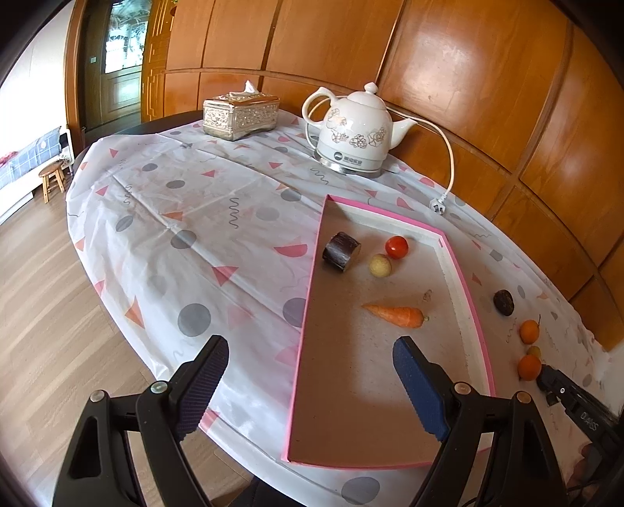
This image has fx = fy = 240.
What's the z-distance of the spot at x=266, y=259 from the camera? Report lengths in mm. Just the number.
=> 242
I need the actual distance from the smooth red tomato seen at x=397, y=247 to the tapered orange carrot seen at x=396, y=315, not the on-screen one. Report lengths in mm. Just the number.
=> 96
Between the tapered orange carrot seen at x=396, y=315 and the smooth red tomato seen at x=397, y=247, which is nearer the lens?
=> tapered orange carrot
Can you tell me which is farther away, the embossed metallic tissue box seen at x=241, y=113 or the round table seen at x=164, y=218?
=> embossed metallic tissue box
